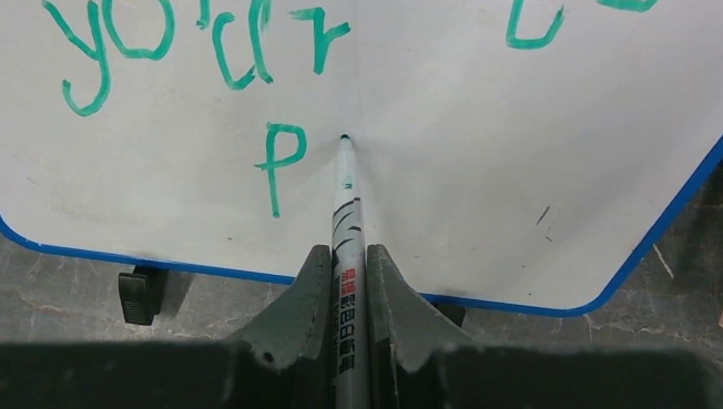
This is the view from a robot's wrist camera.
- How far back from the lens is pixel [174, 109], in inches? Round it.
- about 7 in
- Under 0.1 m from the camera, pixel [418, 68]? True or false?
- false
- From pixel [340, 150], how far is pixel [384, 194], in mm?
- about 33 mm
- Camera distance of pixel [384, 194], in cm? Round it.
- about 20 cm
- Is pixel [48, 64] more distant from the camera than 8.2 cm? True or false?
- true
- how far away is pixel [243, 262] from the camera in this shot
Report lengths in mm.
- about 234 mm
